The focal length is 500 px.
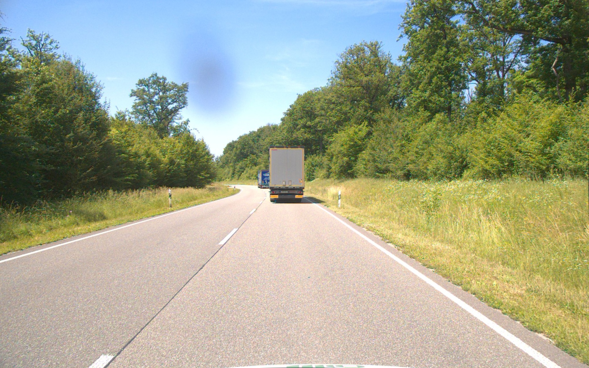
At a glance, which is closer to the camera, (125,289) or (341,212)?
(125,289)

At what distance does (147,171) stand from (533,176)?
34.8 m

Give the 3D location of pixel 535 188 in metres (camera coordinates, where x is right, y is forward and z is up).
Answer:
(7.72, 16.19, -0.24)

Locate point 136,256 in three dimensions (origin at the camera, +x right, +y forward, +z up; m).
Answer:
(-3.33, 10.11, -1.46)

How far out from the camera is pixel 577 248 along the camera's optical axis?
10.2 metres

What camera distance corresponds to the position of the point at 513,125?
71.8 feet

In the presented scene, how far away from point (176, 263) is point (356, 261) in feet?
11.4

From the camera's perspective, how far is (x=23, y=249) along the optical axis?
436 inches

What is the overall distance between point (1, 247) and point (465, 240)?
11.3 metres

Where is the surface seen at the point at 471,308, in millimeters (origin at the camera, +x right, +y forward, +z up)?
(2125, 6124, -1498)

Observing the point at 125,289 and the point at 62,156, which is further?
the point at 62,156

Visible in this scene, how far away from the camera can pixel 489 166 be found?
22692mm

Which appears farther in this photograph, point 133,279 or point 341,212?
point 341,212

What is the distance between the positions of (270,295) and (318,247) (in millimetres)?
4917

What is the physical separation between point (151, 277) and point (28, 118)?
823 inches

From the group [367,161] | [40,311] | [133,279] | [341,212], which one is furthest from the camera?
[367,161]

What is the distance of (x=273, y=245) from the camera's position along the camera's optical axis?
39.4 ft

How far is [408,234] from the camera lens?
14641 millimetres

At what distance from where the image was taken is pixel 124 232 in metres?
14.9

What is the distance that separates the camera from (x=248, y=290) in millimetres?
7092

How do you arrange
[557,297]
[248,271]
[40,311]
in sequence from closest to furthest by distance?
1. [40,311]
2. [557,297]
3. [248,271]

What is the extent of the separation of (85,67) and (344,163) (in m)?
39.5

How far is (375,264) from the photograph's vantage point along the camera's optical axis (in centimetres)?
938
